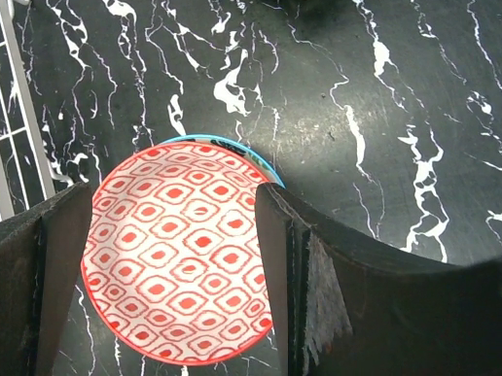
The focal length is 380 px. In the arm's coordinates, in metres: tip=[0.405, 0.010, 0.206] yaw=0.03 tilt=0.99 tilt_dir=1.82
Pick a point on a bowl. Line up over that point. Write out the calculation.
Bowl: at (172, 264)
Where the gripper would land: (225, 184)
Gap right in the image ≈ -0.036 m
Gap up in the image ≈ -0.052 m
Image right, in the arm's axes = (cos(yaw), sin(yaw)) = (cos(0.03), sin(0.03)) = (1.000, 0.030)
Image up, in the arm's axes = (-sin(yaw), cos(yaw)) = (-0.030, 1.000)
Move = gap right × image right + gap up × image up = -0.036 × (1.000, 0.030) + (-0.052) × (-0.030, 1.000) = (-0.034, -0.053) m
Goal = tip + move = (0.405, 0.010) + (-0.034, -0.053) = (0.371, -0.043) m
Length of the move = √((-0.034)² + (-0.053)²) = 0.063 m
Already lined up (within 0.02 m)? 0.063 ≥ 0.02, so no
